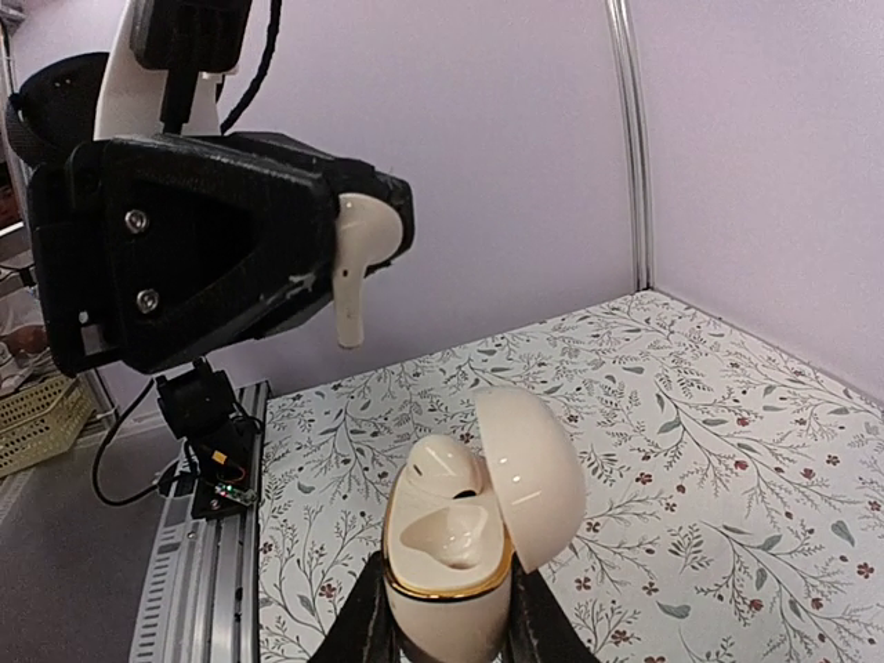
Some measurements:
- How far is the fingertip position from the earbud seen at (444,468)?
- 2.6 centimeters
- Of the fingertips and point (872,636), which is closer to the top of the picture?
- the fingertips
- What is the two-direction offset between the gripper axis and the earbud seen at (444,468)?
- left: 0.1 centimeters / up: 2.5 centimeters
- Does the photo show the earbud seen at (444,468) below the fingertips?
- no
